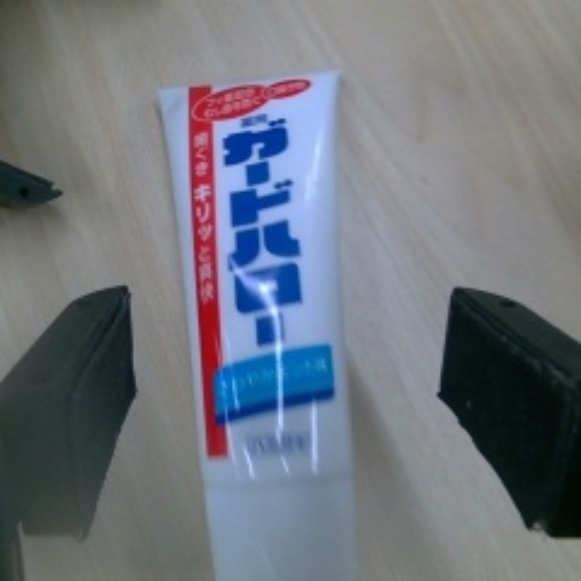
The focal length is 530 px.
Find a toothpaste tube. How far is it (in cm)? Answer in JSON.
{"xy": [250, 129], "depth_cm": 16.4}
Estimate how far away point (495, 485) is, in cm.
15.6
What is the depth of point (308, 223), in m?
0.150
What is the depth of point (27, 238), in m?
0.187
